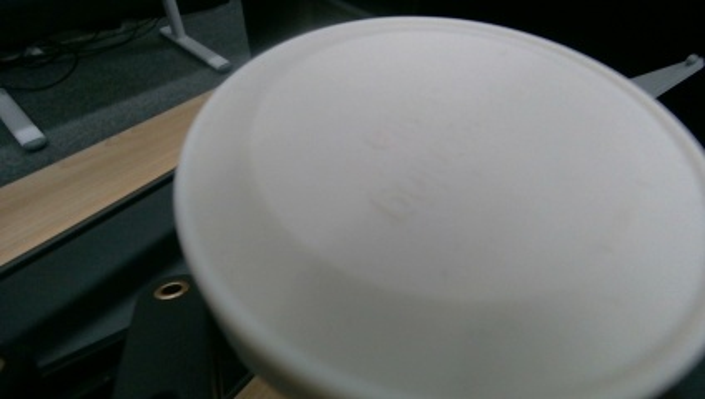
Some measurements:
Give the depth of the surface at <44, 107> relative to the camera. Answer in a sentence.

From the viewpoint of this photo, the surface at <44, 107> is 1.36 m away.

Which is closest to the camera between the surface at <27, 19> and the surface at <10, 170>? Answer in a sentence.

When the surface at <27, 19> and the surface at <10, 170> are compared by distance to the camera, the closer is the surface at <10, 170>.

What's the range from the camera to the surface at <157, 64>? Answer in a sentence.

Seen from the camera, the surface at <157, 64> lies at a depth of 1.63 m.

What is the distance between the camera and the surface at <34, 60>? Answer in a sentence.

In camera coordinates, the surface at <34, 60> has a depth of 1.57 m.

